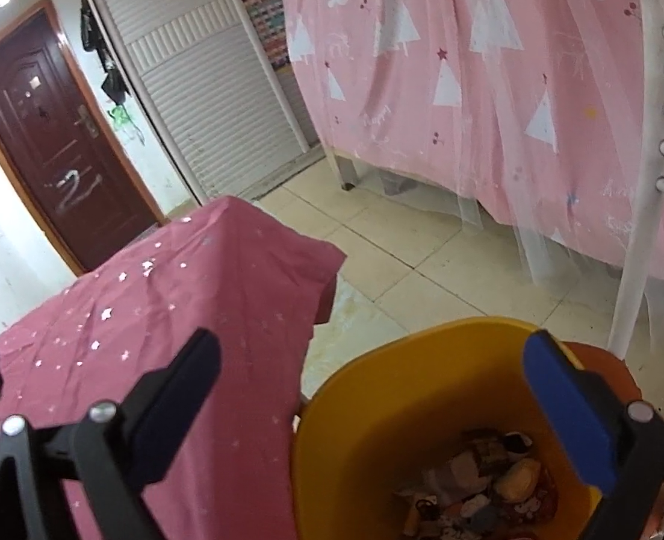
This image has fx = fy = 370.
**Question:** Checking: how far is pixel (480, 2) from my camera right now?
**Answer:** around 677 mm

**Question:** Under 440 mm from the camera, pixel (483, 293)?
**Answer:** no

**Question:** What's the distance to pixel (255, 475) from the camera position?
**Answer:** around 155 mm

